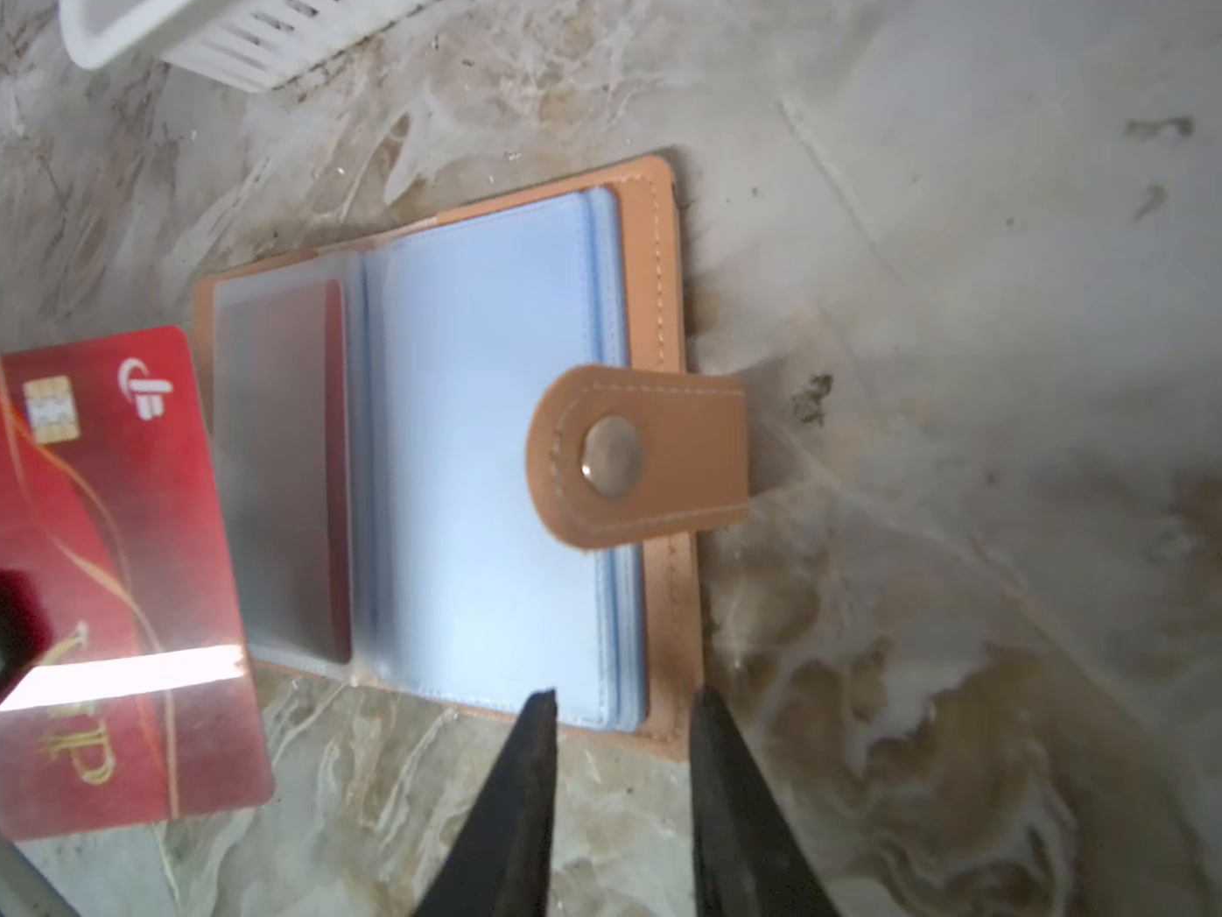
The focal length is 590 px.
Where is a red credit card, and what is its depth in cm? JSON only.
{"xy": [60, 437], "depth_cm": 10.9}
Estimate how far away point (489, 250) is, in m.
0.123
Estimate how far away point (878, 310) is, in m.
0.097
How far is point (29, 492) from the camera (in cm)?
10.9
